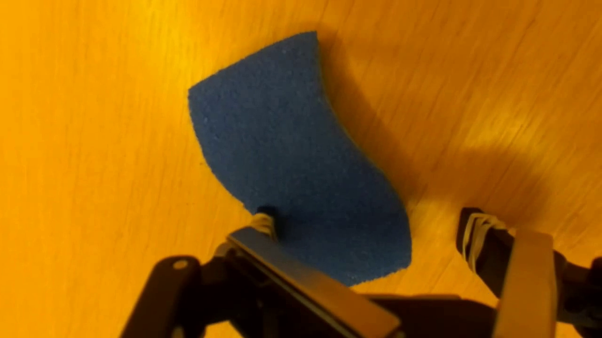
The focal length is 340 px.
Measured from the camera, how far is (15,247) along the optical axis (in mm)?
246

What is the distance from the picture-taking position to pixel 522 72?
0.438ft

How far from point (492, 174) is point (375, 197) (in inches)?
2.04

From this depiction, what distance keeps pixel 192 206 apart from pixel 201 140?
0.054m

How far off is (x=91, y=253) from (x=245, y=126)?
0.518 ft

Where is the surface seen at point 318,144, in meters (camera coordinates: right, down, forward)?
(0.006, -0.011, 0.144)

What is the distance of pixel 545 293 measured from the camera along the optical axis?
0.088 metres

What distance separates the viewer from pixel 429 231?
164 millimetres

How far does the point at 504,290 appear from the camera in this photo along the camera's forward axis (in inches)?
3.51

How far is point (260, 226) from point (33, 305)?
23.6 centimetres

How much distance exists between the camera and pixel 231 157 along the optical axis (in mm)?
155

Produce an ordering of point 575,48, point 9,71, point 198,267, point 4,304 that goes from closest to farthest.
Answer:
point 198,267 → point 575,48 → point 9,71 → point 4,304

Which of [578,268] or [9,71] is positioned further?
[9,71]

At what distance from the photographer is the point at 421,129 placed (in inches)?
5.90

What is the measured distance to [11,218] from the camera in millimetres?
237

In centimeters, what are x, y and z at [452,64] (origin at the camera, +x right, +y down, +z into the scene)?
(6.0, -4.3, 13.9)

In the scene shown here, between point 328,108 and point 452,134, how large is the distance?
0.177ft

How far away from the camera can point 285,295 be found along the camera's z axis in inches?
3.57

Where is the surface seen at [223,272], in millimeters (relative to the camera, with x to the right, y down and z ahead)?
(-26, 33, 111)

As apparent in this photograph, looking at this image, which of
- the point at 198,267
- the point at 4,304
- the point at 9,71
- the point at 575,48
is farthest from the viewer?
the point at 4,304

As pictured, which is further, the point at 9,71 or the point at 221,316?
the point at 9,71

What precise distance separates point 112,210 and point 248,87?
130 mm

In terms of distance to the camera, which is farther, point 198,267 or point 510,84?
point 510,84
